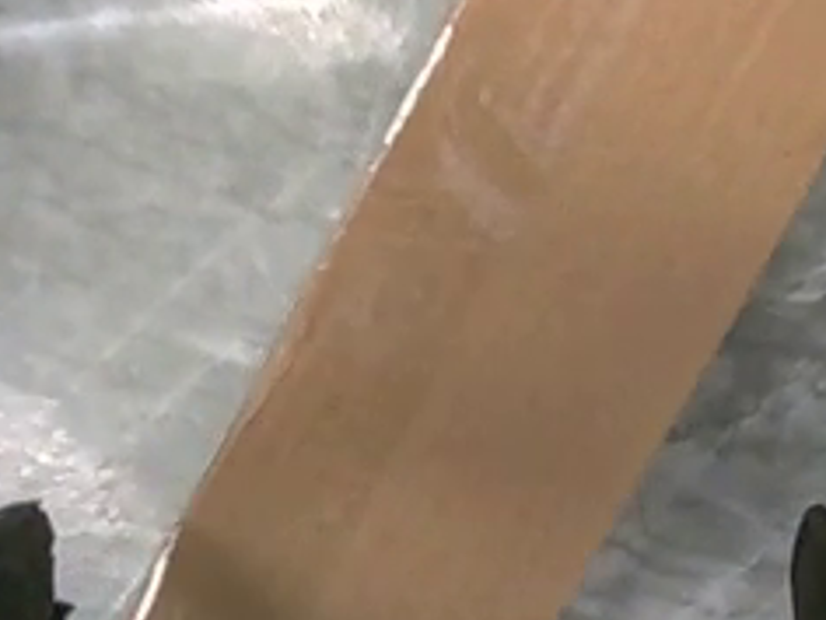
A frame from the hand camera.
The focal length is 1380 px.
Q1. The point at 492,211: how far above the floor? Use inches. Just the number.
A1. 3.9

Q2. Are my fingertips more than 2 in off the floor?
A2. yes

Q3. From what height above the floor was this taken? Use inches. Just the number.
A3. 10.6

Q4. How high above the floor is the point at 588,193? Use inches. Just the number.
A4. 3.8

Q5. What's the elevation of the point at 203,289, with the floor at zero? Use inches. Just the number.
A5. 0.0

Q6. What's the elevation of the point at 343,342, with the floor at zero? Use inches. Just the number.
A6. 3.9

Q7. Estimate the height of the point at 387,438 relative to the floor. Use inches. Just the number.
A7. 3.9

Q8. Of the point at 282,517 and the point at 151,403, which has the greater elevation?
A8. point at 282,517

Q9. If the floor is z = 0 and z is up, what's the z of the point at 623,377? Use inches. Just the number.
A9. 3.7

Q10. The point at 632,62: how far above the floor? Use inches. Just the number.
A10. 3.8

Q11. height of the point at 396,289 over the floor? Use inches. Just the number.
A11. 3.9

